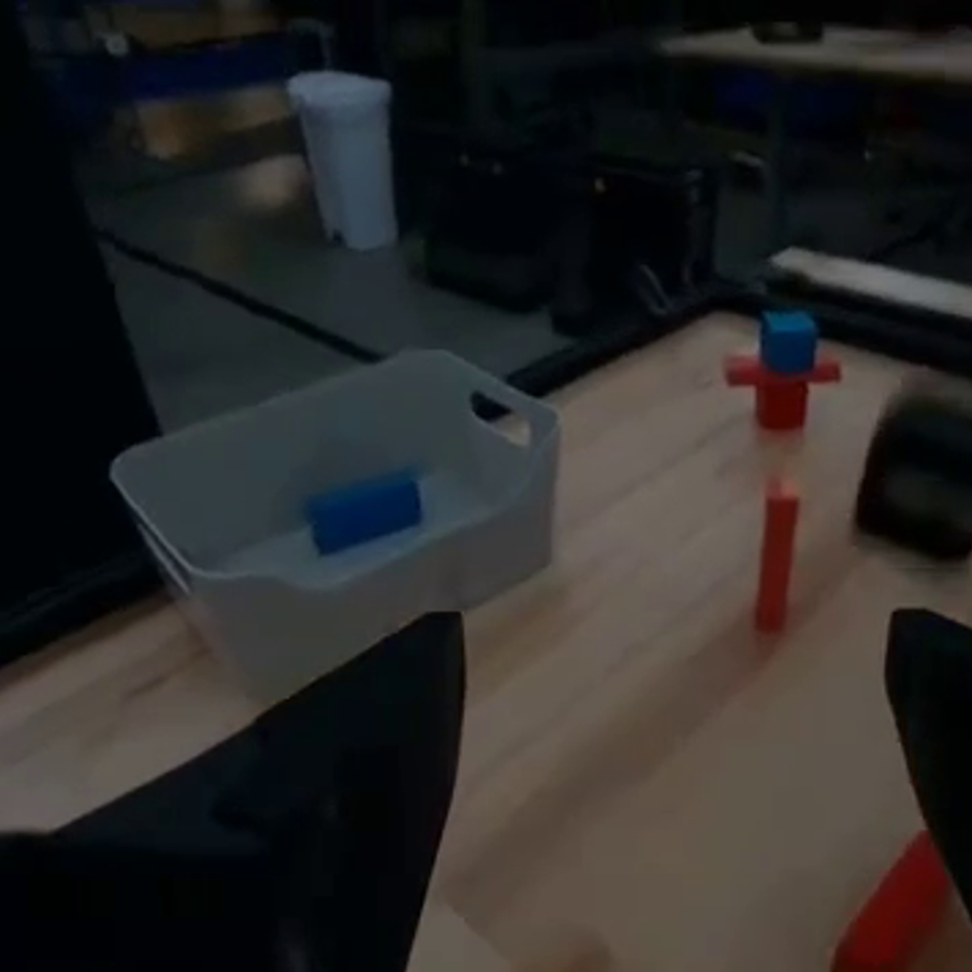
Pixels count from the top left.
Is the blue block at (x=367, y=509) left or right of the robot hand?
left
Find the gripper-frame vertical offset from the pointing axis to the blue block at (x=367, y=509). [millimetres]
118 down
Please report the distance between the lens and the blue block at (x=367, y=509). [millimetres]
496
